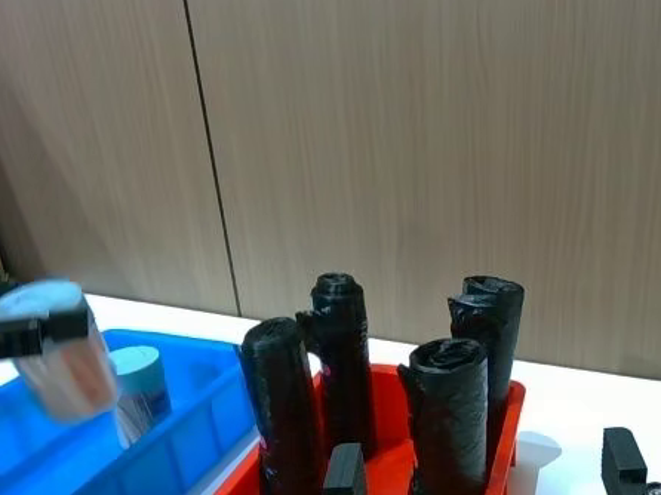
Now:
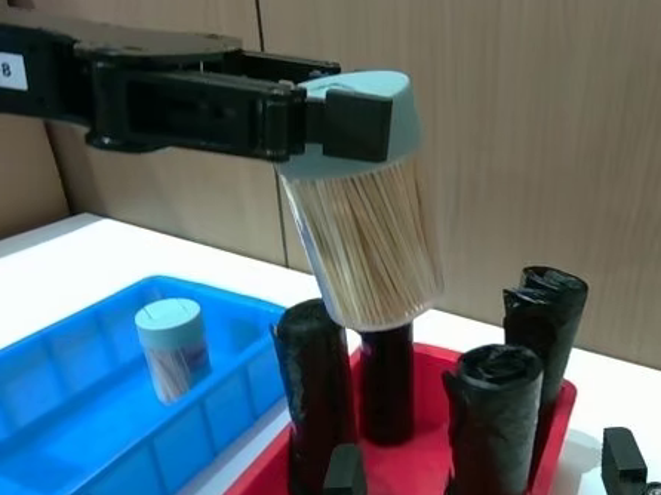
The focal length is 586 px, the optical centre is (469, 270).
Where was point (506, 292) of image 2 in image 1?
[450, 300]
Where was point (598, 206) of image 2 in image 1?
[529, 225]
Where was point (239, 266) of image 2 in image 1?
[191, 319]
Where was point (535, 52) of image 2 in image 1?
[458, 92]
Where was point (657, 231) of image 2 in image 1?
[584, 242]
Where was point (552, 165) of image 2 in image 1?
[483, 191]
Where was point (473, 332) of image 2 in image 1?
hidden
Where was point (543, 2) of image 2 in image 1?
[460, 47]
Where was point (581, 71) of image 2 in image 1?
[501, 105]
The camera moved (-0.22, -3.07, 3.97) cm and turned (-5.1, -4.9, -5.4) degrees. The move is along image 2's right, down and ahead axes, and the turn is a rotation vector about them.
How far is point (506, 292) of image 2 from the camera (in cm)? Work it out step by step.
Same point in image 1: (450, 300)
Lens distortion: small
Corrected for the turn = (450, 300) rotated by (5.1, 4.9, 5.4) degrees = (500, 248)
Shift in y = 248 - 292 = -44 px
Pixels from centre = 248 - 270 = -22 px
Depth = (focal length · move down - pixels from centre · move ahead) / shift = (586 · (-3.07) - (-22) · 3.97) / (-44) = (-1799.02 - (-87.34)) / (-44) = -1711.68 / (-44) = 38.9 cm
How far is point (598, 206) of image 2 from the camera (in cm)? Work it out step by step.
Same point in image 1: (529, 225)
Lens distortion: small
Corrected for the turn = (529, 225) rotated by (5.1, 4.9, 5.4) degrees = (588, 180)
Shift in y = 180 - 206 = -26 px
Pixels from centre = 180 - 270 = -90 px
Depth = (focal length · move down - pixels from centre · move ahead) / shift = (586 · (-3.07) - (-90) · 3.97) / (-26) = (-1799.02 - (-357.3)) / (-26) = -1441.72 / (-26) = 55.5 cm
